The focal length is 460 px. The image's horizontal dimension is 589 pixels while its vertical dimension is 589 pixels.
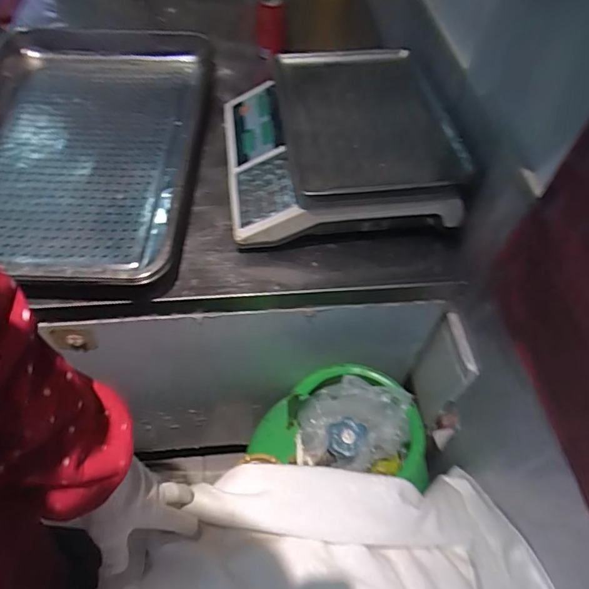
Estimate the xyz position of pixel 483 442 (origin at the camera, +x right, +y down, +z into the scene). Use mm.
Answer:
(281, 220, 691)

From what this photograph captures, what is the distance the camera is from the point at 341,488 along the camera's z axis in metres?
0.571

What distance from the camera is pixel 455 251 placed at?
67.5 centimetres

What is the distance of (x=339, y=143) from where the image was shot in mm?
665

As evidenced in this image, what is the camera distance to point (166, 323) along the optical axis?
655mm

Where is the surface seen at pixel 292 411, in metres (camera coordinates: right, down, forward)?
(-0.003, 0.189, 0.752)

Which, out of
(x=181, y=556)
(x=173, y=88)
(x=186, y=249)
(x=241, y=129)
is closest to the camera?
(x=181, y=556)

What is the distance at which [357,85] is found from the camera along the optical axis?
29.80 inches

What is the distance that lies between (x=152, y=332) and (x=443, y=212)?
449 millimetres

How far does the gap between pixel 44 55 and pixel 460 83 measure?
0.750 metres

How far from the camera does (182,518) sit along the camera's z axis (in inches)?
22.06

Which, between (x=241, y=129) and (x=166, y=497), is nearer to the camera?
(x=166, y=497)

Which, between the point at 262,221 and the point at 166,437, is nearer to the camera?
the point at 262,221

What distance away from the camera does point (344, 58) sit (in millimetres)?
782

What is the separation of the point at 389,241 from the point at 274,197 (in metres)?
0.182

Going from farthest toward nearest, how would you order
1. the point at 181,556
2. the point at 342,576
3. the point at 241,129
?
the point at 241,129
the point at 181,556
the point at 342,576

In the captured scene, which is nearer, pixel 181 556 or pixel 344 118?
pixel 181 556

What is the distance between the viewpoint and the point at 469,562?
60.6 cm

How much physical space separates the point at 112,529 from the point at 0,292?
282 mm

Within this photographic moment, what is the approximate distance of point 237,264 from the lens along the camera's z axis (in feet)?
2.189

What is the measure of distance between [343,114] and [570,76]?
1.035ft

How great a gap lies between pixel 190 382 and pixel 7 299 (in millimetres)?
511

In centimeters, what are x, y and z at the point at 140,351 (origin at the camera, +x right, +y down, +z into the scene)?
(-23.9, 8.9, 71.9)
